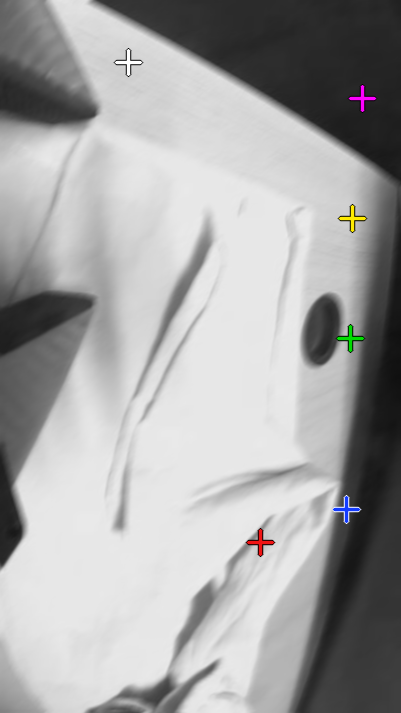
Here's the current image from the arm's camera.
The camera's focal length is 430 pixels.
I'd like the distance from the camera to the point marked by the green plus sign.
0.334 m
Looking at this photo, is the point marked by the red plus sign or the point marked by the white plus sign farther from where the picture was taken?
the point marked by the red plus sign
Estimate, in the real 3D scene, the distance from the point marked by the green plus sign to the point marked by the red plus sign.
0.187 m
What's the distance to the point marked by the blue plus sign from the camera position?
0.408 m
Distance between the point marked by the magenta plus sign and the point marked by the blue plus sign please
0.417 m
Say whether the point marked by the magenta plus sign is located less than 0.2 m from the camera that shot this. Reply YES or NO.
NO
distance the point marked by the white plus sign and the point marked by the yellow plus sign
0.232 m
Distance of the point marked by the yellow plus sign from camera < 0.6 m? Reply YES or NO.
YES
